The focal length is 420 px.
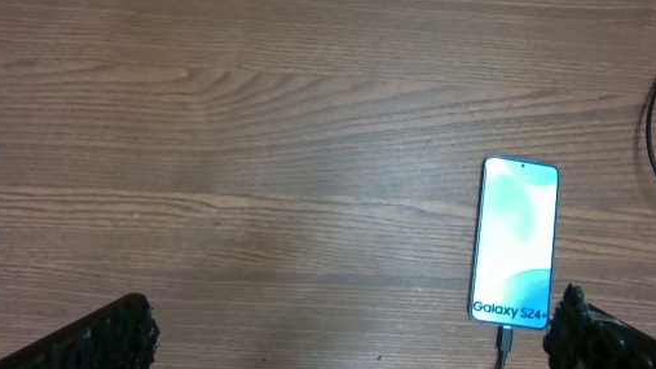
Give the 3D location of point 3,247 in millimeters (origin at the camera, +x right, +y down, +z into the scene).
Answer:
(-292, 57, 402)

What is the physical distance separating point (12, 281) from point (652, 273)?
1.984ft

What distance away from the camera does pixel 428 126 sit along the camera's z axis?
1.354 ft

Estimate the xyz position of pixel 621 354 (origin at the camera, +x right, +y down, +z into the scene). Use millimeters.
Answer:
(52, 30, 71)

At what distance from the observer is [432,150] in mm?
410

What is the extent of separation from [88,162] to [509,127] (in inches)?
16.16

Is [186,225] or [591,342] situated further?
[186,225]

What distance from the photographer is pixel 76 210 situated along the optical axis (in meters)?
0.405

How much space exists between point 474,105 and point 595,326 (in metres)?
0.366

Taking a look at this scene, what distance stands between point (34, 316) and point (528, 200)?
1.528ft

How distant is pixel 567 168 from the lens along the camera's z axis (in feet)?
1.336

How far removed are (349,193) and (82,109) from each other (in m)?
0.270

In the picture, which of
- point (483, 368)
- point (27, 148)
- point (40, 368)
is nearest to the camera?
point (40, 368)

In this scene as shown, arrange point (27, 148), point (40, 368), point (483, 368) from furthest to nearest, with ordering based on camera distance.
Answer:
point (27, 148) > point (483, 368) > point (40, 368)

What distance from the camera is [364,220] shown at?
0.402 meters

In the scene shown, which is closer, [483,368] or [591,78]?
[483,368]

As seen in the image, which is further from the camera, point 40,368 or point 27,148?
point 27,148

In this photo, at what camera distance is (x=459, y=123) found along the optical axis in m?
0.413

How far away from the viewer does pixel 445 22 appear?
426 millimetres

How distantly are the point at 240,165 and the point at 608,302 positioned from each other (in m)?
0.382

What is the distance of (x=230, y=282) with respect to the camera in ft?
1.299

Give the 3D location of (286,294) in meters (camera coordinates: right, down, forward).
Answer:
(-0.037, 0.101, 0.394)

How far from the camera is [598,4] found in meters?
0.429
